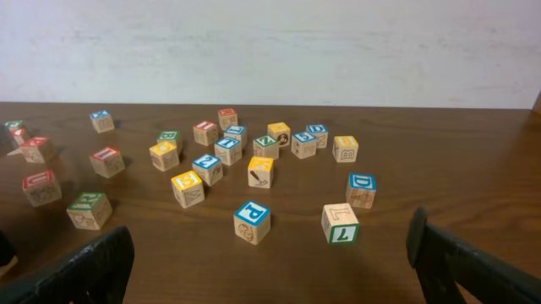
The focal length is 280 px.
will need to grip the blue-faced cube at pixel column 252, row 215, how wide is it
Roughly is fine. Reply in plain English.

Close to 0.04 meters.

